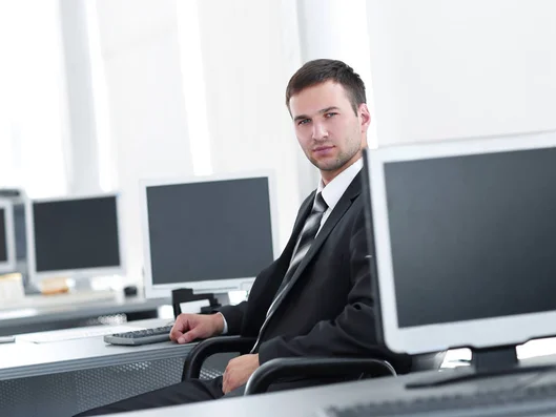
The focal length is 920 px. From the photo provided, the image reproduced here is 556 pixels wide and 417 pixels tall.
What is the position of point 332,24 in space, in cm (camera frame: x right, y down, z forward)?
(23, -79, 397)

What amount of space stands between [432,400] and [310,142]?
125cm

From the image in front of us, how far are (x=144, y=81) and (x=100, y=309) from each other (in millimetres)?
2161

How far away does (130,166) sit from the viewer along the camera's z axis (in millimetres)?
6656

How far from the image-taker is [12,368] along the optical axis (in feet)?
8.46

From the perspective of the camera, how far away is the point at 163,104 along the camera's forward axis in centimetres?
618

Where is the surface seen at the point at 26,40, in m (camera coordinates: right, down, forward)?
(-2.13, -1.43, 7.84)

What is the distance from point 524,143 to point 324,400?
63cm

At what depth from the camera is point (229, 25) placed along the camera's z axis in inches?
202

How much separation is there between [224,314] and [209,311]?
1.12ft

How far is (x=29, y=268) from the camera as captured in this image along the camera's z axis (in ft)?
16.6

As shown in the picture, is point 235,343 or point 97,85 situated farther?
point 97,85

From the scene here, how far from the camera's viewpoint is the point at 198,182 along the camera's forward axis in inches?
141

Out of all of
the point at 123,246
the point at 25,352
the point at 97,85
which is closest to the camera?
the point at 25,352

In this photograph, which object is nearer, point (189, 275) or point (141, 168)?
point (189, 275)

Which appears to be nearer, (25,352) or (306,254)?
(306,254)

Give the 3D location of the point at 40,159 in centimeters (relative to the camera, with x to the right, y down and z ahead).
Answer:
(-203, -42, 791)

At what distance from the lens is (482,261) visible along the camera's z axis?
1.78 m

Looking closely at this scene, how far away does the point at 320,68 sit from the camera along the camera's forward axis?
8.77 feet

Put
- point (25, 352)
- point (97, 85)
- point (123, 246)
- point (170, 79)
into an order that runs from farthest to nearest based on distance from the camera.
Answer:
point (97, 85) → point (170, 79) → point (123, 246) → point (25, 352)

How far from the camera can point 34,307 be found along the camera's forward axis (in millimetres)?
4995

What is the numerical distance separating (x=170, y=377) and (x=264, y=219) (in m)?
0.70

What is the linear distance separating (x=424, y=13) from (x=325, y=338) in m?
1.51
